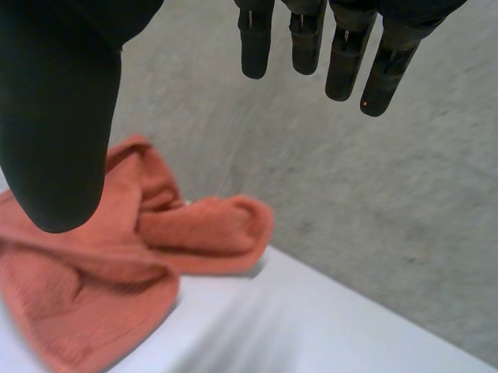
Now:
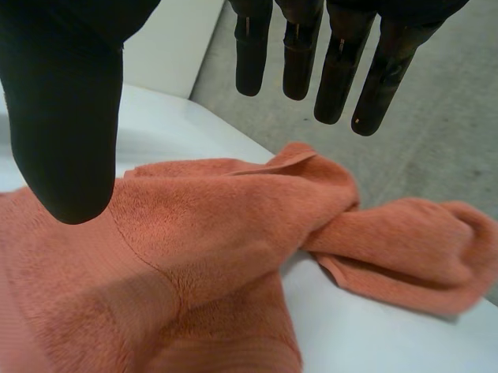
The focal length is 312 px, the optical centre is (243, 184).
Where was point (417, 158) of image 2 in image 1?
[235, 161]
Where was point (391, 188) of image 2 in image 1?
[222, 187]
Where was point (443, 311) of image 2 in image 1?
[236, 270]
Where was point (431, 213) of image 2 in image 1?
[218, 207]
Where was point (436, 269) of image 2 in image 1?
[227, 243]
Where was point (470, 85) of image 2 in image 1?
[260, 106]
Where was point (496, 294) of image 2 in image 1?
[294, 251]
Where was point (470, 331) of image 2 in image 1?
[262, 279]
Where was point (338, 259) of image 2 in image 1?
[159, 250]
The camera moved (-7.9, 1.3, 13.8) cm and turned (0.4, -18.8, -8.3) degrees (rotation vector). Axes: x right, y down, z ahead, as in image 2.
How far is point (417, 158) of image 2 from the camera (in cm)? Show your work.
In image 1: (235, 161)
Lens distortion: small
Without the rotation = (235, 161) rotated by (-0.4, 18.8, 8.3) degrees = (343, 169)
Parallax in x = 343 − 417 = -74 px
Pixels from centre = 343 − 243 = 100 px
Depth = (focal length × move right − pixels from centre × move ahead) / parallax = (312 × (-7.9) − 100 × 13.8) / (-74) = (-2464.8 − 1380) / (-74) = -3844.8 / (-74) = 52.0 cm
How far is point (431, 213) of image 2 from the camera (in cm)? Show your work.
In image 1: (218, 207)
Lens distortion: small
Without the rotation = (218, 207) rotated by (-0.4, 18.8, 8.3) degrees = (318, 213)
Parallax in x = 318 − 431 = -113 px
Pixels from centre = 318 − 243 = 75 px
Depth = (focal length × move right − pixels from centre × move ahead) / parallax = (312 × (-7.9) − 75 × 13.8) / (-113) = (-2464.8 − 1035) / (-113) = -3499.8 / (-113) = 31.0 cm
